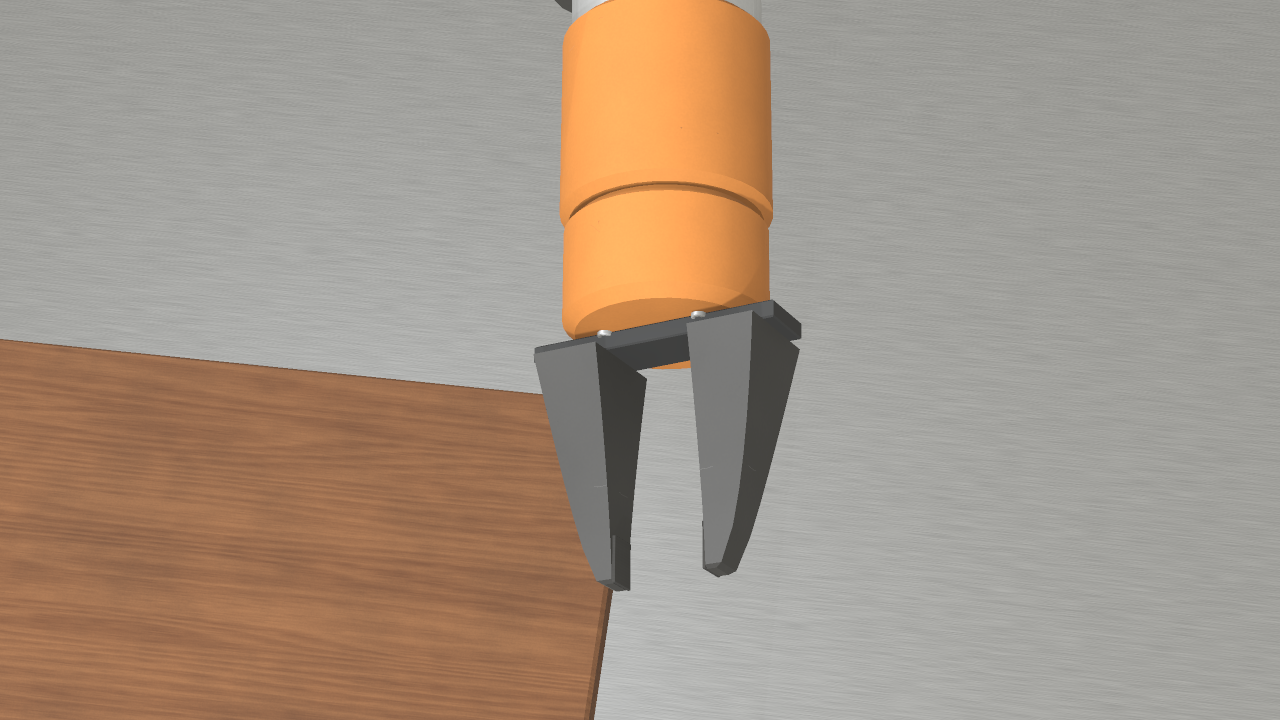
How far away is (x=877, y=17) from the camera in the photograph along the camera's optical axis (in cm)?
211.8

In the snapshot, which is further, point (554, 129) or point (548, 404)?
point (554, 129)

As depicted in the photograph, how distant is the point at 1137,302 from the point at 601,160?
1.223m

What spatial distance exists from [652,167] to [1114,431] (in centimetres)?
116.2

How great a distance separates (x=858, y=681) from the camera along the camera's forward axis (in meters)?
1.789

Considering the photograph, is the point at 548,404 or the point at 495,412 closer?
the point at 548,404

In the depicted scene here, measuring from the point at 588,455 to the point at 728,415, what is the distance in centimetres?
5.0

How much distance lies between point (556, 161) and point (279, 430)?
34.98 inches

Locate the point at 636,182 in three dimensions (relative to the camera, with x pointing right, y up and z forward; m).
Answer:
(-0.001, 0.057, 0.800)

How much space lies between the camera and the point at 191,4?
2.135 metres

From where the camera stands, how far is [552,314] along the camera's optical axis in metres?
1.960

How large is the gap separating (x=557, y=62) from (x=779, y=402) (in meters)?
1.333

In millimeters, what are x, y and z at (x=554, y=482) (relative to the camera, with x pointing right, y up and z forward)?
(-40, -57, 1163)

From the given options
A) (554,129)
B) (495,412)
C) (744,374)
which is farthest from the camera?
(554,129)

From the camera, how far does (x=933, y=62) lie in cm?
209.1

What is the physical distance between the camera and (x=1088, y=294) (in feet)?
6.445

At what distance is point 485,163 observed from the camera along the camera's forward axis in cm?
204.0

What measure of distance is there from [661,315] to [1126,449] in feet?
3.777

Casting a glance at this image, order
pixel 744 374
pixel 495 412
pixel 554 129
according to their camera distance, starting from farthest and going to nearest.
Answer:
pixel 554 129
pixel 495 412
pixel 744 374

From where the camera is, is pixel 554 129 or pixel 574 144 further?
pixel 554 129

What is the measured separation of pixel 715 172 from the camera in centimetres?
80.0

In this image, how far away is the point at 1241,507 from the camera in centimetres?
186.1

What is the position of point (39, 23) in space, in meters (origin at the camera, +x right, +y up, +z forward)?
(-0.510, 0.286, 2.126)
